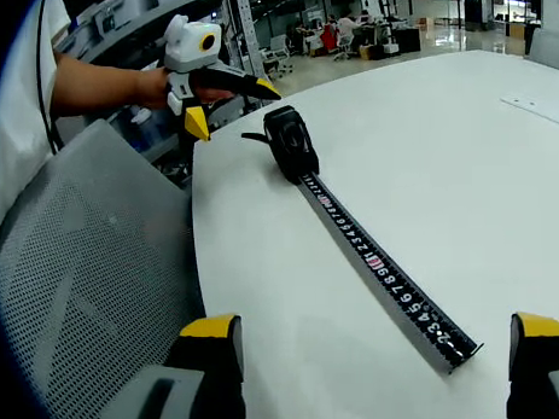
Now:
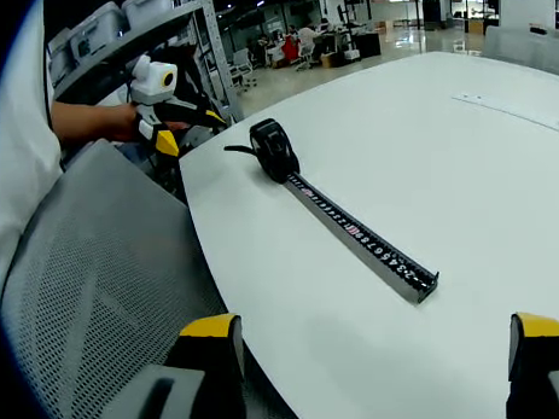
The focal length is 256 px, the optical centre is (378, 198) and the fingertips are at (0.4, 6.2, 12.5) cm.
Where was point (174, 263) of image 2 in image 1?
[162, 260]
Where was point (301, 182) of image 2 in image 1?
[318, 187]
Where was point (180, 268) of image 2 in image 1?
[167, 267]
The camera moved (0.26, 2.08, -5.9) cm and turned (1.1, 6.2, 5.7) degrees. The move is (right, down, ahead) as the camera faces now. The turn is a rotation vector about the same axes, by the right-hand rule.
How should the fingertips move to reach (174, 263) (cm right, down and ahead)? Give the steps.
In image 1: (162, 260)
Lens distortion: too large to triangulate
Depth ≈ 22.2 cm
Right of the camera ≈ -23.9 cm
Down from the camera ≈ 7.7 cm
From the fingertips = (right, down, depth) - fingertips = (-23.9, 7.7, 22.2) - (0.4, 6.2, 12.5) = (-24.3, 1.5, 9.7) cm
If I closed now, would that point be between the fingertips? no
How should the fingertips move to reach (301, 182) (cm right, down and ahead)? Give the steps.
In image 1: (318, 187)
Lens distortion: too large to triangulate
Depth ≈ 33.9 cm
Right of the camera ≈ -10.6 cm
Down from the camera ≈ -2.1 cm
From the fingertips = (right, down, depth) - fingertips = (-10.6, -2.1, 33.9) - (0.4, 6.2, 12.5) = (-11.0, -8.3, 21.4) cm
If I closed now, would that point be between the fingertips? no
